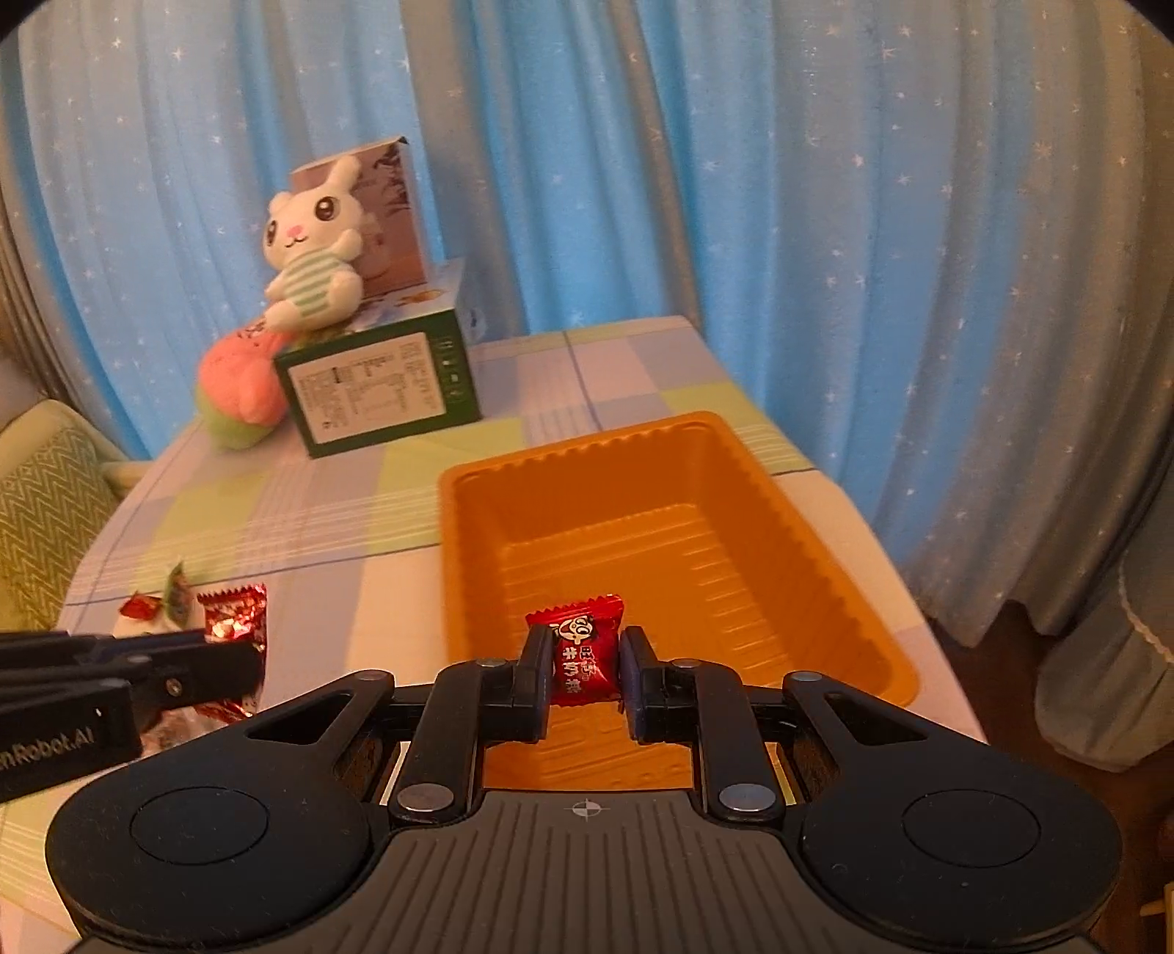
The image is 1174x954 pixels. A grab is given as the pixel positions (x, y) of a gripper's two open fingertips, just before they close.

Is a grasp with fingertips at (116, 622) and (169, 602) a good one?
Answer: Yes

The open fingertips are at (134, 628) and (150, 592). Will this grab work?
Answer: Yes

